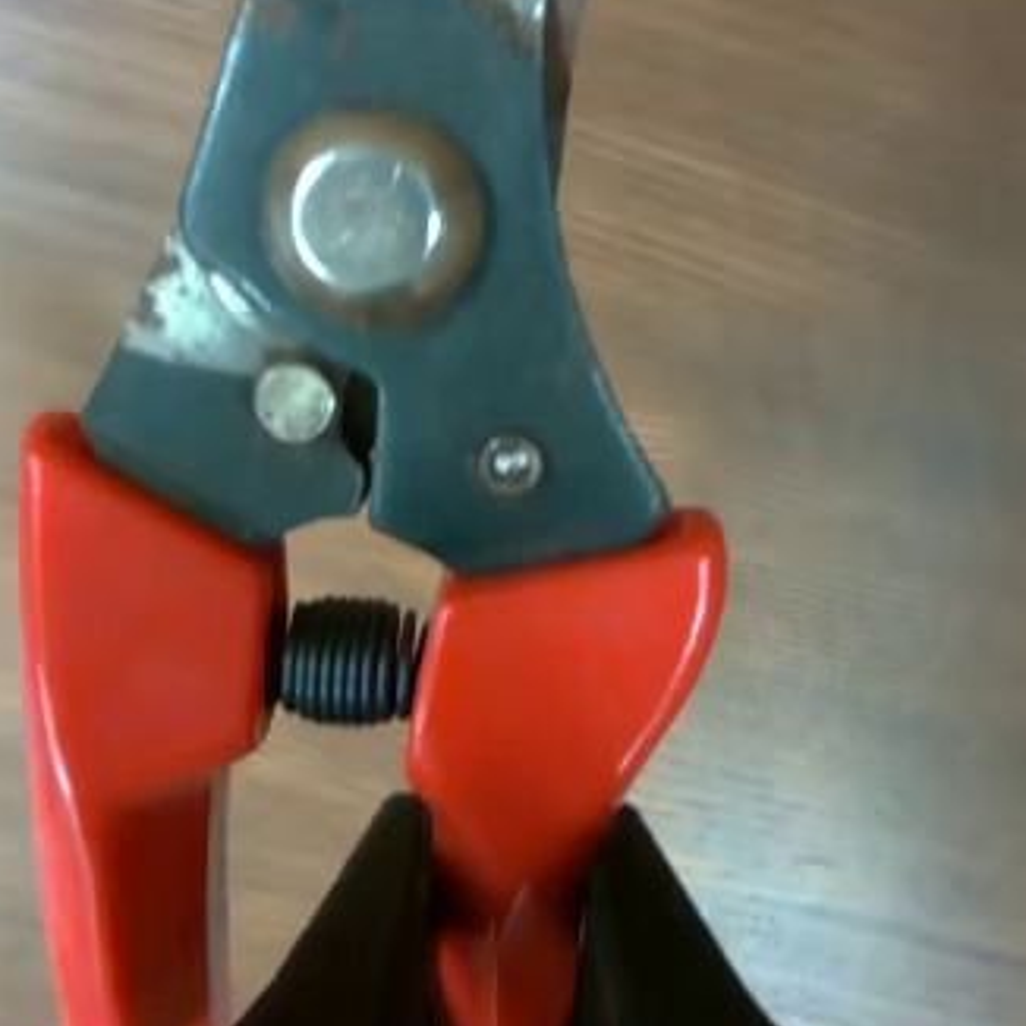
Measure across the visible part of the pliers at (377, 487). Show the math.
Actual span ≈ 4.5 cm
Edges: (22, 525), (645, 460)
Span in the image = √((645 - 22)² + (525 - 460)²) = 626 px
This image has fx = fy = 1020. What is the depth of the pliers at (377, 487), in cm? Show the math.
Depth = focal length · actual span / span in the image = 1020 · 4.5 / 626 = 7.3 cm
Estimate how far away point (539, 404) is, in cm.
7.3
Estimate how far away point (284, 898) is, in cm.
22.0
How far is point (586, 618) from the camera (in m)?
0.076
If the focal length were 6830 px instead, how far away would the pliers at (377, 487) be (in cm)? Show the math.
Depth = focal length · actual span / span in the image = 6830 · 4.5 / 626 = 49.1 cm
